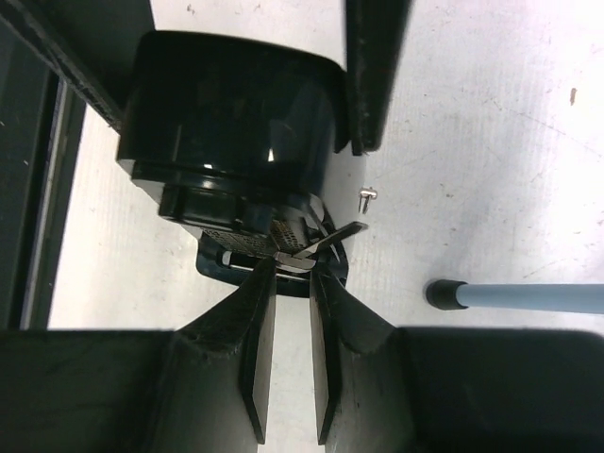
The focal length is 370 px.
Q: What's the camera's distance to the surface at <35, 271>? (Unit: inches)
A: Approx. 11 in.
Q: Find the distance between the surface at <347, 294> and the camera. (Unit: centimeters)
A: Approx. 11 cm.
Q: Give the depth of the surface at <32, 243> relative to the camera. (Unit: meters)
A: Approx. 0.27 m.
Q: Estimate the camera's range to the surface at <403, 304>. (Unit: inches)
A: Approx. 10 in.
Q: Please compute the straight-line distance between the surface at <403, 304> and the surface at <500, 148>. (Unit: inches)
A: Approx. 5 in.
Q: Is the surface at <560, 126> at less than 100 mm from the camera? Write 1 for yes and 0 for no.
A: 0
